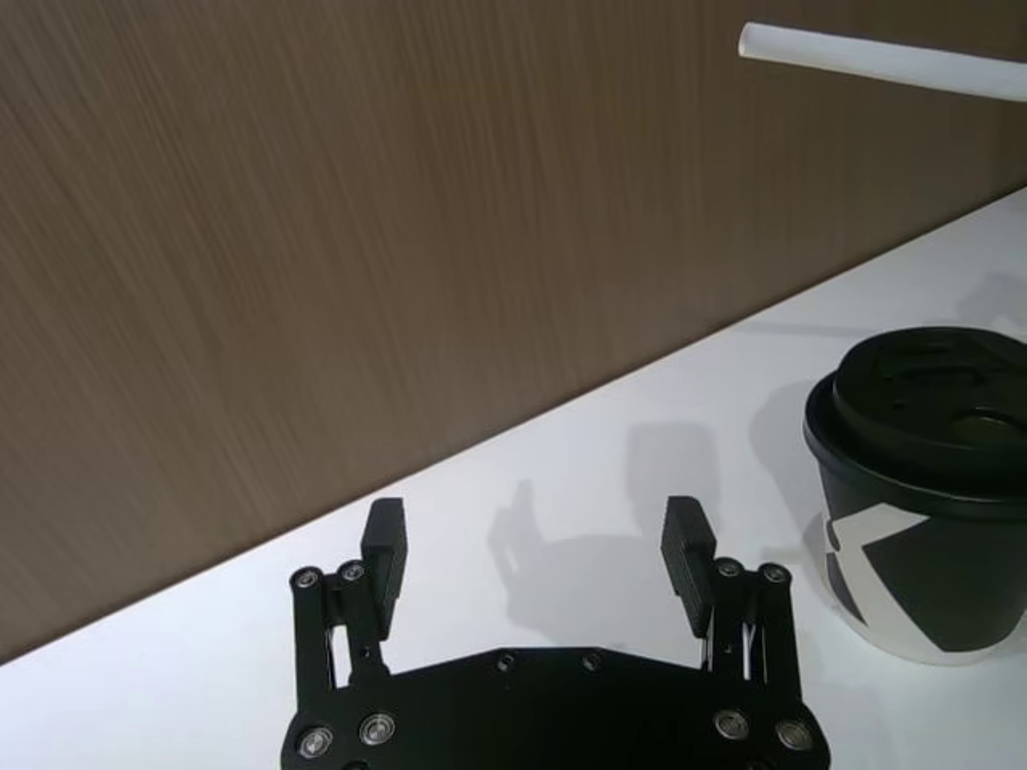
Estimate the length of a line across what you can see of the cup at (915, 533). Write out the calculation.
Real span: about 12.4 cm
Edge pixels: (915, 329), (915, 660)
Span in the image = 660 - 329 = 331 px
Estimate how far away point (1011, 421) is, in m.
0.191
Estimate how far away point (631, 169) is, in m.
0.408
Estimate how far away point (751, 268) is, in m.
0.493
